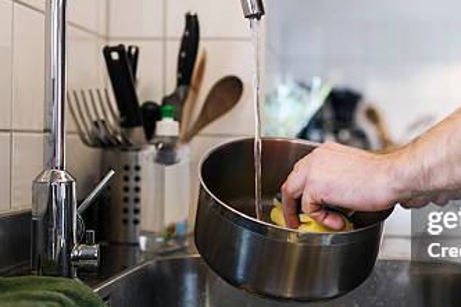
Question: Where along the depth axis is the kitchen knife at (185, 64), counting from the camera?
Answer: About 1321mm from the camera.

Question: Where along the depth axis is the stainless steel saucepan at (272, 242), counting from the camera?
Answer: About 893mm from the camera.

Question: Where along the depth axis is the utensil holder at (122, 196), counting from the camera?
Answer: About 1269mm from the camera.

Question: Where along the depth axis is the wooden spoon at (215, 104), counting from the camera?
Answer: About 1340mm from the camera.

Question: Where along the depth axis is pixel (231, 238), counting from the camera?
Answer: About 909mm from the camera.

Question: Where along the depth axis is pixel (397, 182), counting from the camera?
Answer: About 894mm from the camera.

